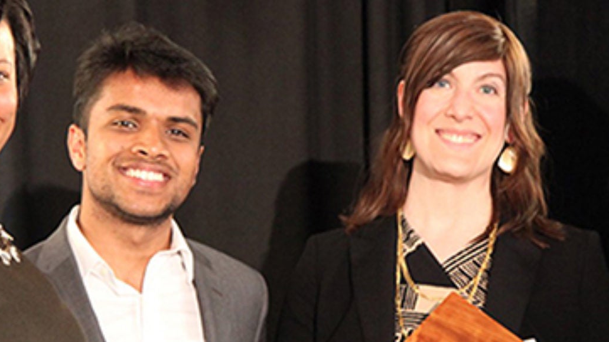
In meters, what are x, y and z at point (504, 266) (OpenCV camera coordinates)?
(0.45, 0.21, 2.64)

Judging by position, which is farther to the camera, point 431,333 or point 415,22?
point 415,22

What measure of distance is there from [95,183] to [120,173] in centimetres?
7

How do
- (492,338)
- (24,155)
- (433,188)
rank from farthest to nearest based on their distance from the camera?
1. (24,155)
2. (433,188)
3. (492,338)

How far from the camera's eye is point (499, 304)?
102 inches

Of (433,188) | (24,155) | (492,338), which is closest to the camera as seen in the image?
(492,338)

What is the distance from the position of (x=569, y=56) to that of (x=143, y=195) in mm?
1584

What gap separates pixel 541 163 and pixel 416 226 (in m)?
1.05

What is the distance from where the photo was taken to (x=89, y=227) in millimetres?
2756

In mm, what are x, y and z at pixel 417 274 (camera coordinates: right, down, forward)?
(254, 233, 2682)

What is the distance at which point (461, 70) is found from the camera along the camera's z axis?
2.70 m

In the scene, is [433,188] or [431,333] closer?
[431,333]

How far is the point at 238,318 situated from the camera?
2.80 meters

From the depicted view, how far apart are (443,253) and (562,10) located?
130cm

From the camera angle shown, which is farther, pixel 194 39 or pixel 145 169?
pixel 194 39

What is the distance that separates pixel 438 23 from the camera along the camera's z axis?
2733 mm

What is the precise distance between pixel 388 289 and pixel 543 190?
671mm

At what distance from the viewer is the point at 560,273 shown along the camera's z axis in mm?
2658

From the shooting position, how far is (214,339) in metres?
2.71

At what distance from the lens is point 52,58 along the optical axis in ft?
11.1

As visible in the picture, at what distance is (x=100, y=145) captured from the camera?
108 inches

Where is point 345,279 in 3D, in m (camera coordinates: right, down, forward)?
(0.09, 0.25, 2.72)

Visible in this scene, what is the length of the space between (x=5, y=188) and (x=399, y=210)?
1139 mm
